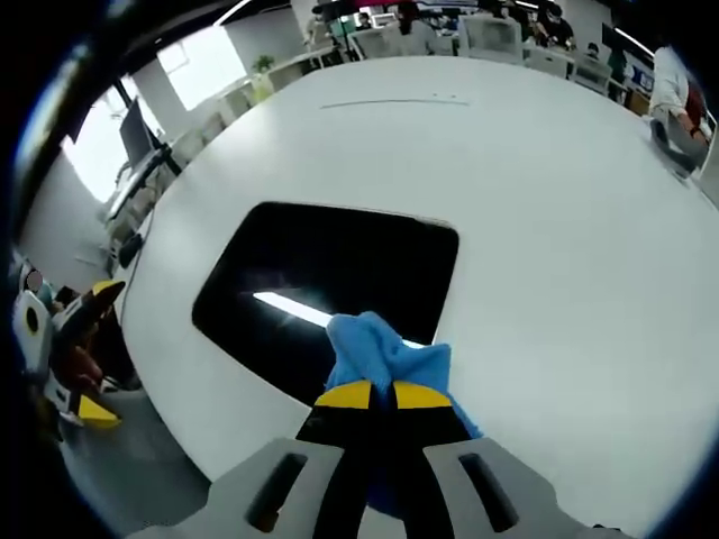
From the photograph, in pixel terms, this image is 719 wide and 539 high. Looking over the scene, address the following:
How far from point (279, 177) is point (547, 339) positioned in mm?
336

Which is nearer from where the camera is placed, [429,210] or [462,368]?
[462,368]

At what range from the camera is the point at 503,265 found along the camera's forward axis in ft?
0.51

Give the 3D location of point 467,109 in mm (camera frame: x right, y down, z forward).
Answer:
(150, -261, 287)

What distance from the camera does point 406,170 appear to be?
22.9cm

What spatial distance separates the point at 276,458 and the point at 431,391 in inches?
2.73

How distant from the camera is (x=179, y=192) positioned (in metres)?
0.41

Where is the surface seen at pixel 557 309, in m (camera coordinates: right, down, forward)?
(0.131, 0.025, 0.129)

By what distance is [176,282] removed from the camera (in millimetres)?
234

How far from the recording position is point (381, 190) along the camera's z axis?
8.67 inches

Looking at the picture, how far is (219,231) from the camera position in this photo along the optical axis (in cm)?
25.6

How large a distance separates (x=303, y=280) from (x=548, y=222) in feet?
0.71

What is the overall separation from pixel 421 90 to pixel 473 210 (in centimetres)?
35.6

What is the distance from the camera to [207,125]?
3.10m

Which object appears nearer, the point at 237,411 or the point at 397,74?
the point at 237,411

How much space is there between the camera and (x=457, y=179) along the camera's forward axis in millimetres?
208

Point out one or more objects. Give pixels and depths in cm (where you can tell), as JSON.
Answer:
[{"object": "cloth", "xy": [388, 356], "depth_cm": 11.3}, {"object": "mirror", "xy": [337, 275]}]

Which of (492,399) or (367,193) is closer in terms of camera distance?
(492,399)
